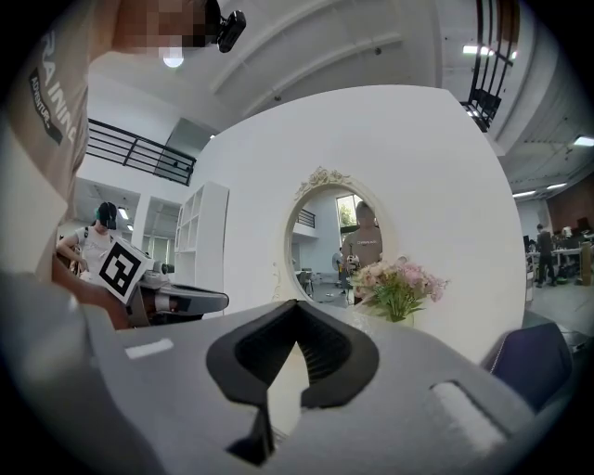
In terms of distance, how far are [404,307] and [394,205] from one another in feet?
1.16

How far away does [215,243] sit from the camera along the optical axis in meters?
1.24

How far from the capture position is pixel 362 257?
53.6cm

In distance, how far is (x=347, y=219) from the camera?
1.952ft

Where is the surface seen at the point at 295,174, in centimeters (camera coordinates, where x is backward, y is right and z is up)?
(-79.6, -0.8, 36.1)

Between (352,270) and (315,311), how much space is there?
531mm

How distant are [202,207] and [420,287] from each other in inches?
62.55

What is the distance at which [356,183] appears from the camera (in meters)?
0.54

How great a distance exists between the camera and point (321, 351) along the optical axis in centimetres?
7.2

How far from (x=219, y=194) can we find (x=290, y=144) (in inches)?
37.66

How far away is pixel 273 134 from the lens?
103.8cm

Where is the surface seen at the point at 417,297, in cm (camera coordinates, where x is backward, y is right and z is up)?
(-31.1, 34.2, -17.5)

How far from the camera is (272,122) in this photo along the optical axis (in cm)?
108.9

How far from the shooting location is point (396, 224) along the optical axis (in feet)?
1.48

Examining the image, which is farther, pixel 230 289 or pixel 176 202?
pixel 176 202

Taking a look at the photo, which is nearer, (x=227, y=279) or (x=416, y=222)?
(x=416, y=222)

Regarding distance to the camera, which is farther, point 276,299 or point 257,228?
point 257,228
